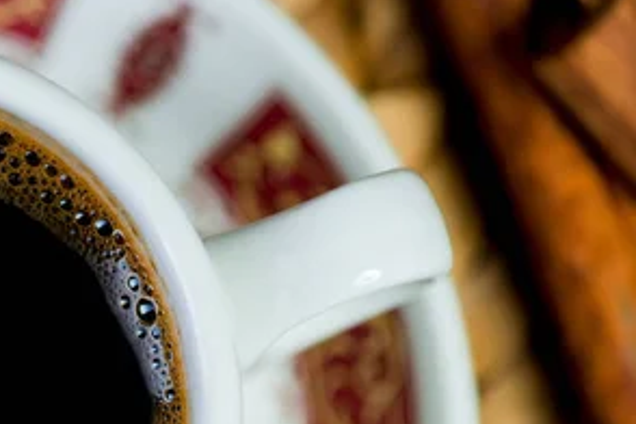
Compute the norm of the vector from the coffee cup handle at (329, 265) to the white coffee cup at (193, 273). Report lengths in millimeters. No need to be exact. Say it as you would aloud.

Eleven millimetres.

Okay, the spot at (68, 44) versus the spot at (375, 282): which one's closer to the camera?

The spot at (375, 282).

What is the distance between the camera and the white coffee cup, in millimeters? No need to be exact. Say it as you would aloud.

One hundred ninety-seven millimetres.

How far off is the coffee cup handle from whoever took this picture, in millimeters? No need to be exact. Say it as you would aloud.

One hundred ninety-four millimetres.

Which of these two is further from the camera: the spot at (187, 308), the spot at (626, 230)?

The spot at (626, 230).

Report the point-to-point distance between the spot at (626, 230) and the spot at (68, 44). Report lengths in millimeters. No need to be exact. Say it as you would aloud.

Seventy-two millimetres.

